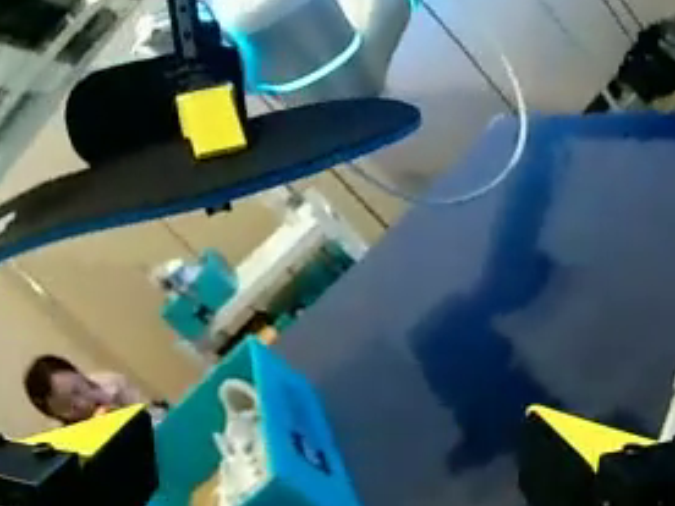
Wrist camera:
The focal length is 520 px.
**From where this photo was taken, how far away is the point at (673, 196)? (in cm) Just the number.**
49.6

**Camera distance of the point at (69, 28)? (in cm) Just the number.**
524.2

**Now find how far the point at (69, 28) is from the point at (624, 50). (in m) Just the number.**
5.880

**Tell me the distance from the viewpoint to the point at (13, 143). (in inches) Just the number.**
221.4

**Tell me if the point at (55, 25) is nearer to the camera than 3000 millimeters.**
Nope

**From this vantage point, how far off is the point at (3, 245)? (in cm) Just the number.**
16.0

